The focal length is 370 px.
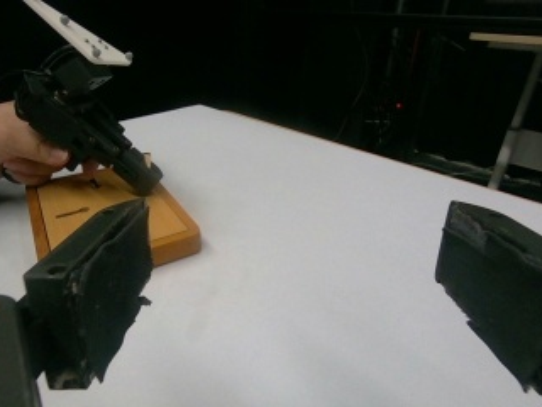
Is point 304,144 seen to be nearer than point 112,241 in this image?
No

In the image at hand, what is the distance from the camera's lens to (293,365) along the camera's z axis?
220mm

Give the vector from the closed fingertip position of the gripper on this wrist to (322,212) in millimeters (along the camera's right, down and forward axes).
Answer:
(49, 3, 271)

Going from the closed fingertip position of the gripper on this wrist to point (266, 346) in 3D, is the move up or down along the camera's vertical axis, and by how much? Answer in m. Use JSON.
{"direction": "down", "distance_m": 0.084}

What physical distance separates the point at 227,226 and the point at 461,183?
0.298 metres

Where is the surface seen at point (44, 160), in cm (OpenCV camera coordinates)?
(-20.1, -3.8, 31.8)

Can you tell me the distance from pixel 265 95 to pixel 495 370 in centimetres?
146.2

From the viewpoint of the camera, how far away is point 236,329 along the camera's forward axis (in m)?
0.242

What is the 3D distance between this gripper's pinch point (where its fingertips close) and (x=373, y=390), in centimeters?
14.7

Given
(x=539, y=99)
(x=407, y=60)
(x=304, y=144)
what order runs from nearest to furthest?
1. (x=304, y=144)
2. (x=539, y=99)
3. (x=407, y=60)

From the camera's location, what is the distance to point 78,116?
0.314 m

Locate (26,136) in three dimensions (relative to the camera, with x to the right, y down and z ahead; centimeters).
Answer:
(-21.3, -5.8, 31.0)

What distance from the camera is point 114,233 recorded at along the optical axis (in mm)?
77

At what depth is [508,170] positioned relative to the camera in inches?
79.68

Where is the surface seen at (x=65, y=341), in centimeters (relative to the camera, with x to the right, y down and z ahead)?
(-3.6, 2.4, 6.3)

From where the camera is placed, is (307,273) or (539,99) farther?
(539,99)

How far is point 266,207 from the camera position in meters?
0.388

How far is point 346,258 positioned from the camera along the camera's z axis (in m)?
0.315

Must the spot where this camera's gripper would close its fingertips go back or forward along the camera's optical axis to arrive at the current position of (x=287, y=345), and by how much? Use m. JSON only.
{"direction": "forward", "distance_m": 0.120}

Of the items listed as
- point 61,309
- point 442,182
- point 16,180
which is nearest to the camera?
point 61,309

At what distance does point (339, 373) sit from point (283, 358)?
0.034 m

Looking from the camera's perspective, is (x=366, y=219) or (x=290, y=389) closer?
(x=290, y=389)

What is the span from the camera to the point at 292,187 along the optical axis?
435 millimetres

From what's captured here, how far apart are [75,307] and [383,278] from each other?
0.267 meters

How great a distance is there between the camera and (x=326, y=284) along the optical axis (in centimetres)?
28.6

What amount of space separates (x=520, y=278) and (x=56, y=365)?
8.7 centimetres

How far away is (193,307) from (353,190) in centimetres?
24.6
